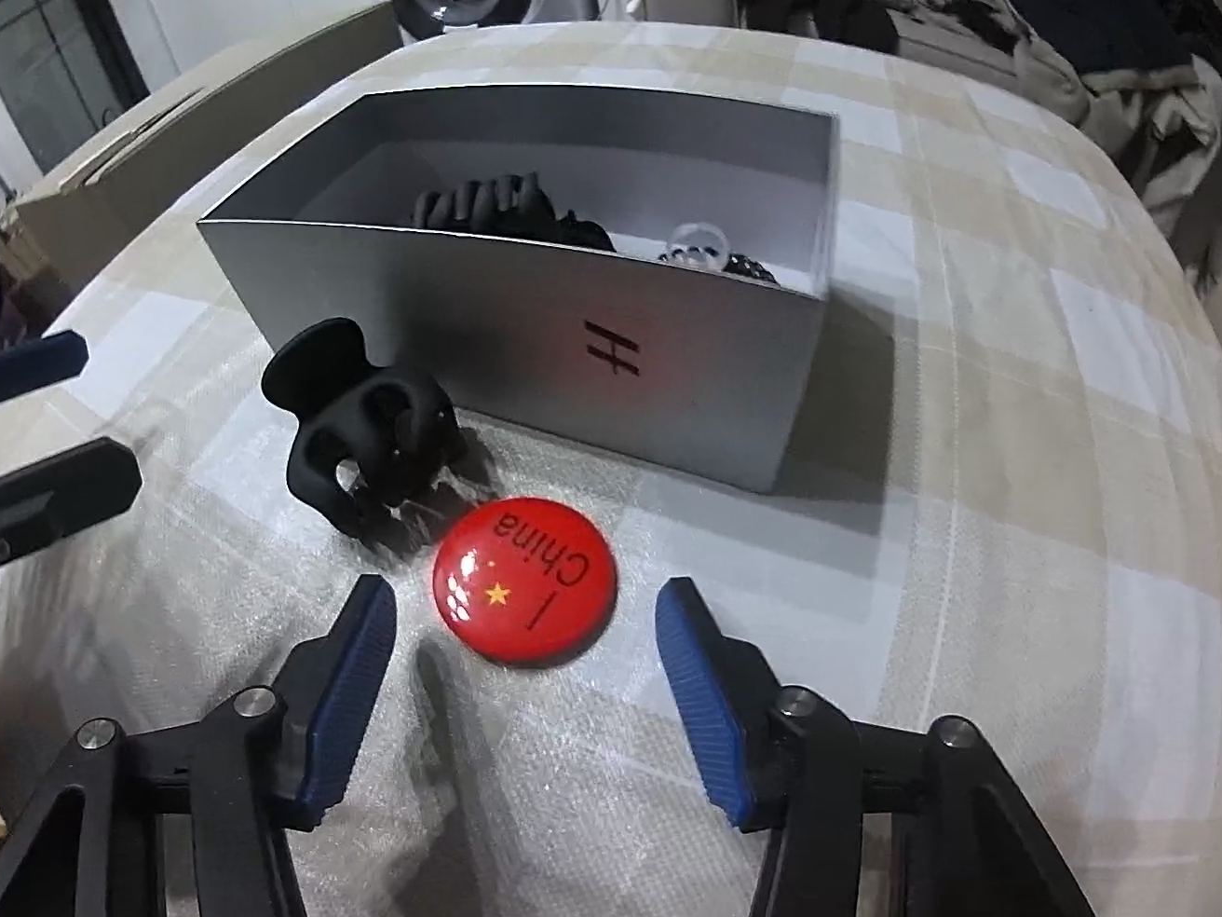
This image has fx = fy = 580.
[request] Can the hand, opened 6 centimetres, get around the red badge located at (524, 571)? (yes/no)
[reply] yes
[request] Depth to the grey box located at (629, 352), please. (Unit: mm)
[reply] 121 millimetres or so.
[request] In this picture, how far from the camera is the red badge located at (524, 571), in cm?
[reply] About 13.1 centimetres from the camera.
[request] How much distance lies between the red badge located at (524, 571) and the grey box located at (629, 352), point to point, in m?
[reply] The distance is about 0.055 metres.
